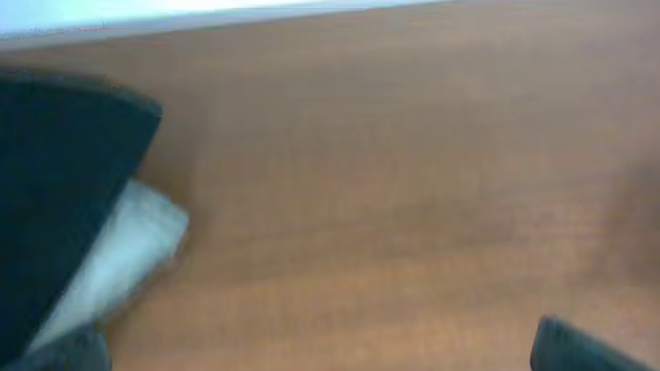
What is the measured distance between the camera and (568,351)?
0.270ft

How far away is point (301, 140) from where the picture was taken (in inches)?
17.10

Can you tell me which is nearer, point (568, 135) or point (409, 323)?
point (409, 323)

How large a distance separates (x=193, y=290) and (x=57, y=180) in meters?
0.128

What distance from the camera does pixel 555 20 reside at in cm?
56.4

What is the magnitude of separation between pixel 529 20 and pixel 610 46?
100mm

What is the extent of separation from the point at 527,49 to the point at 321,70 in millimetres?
247

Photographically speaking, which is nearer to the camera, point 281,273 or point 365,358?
point 365,358

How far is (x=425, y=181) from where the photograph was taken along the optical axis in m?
0.397

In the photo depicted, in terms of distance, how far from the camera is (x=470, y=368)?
0.292m

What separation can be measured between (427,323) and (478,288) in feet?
0.164

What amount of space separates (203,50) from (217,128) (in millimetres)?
147

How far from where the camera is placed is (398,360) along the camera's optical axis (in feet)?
0.972

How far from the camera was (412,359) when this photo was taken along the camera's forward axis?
297mm

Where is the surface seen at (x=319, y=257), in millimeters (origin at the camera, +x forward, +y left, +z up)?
(350, 9, -57)

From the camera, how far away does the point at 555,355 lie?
0.087 m

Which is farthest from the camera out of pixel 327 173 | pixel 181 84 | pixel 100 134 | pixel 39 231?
pixel 181 84

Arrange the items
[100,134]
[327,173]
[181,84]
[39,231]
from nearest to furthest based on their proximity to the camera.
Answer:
[39,231] < [100,134] < [327,173] < [181,84]

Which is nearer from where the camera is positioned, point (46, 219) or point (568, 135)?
point (46, 219)

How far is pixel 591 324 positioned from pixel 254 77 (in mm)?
401

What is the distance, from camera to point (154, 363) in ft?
0.978

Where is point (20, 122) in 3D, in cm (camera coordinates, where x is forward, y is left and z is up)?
(35.1, 25.2, 5.2)

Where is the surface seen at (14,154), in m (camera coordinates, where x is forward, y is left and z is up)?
(0.330, 0.243, 0.024)
